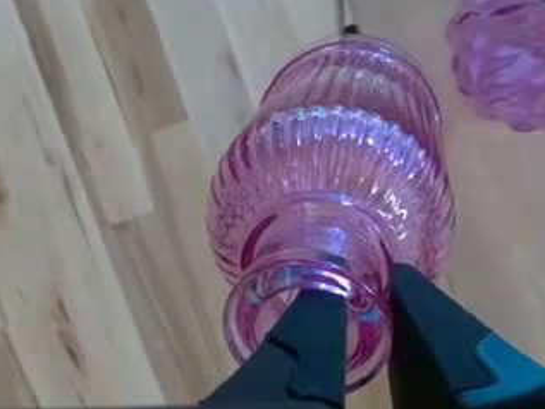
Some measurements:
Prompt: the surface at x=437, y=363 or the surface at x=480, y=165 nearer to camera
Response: The surface at x=437, y=363.

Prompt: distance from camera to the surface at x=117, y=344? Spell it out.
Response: Four hundred four millimetres.

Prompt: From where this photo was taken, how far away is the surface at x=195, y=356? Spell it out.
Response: Three hundred ninety-seven millimetres.

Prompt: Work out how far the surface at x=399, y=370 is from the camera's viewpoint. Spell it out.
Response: Eighty-nine millimetres.

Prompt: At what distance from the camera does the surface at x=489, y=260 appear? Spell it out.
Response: Two hundred twenty millimetres.

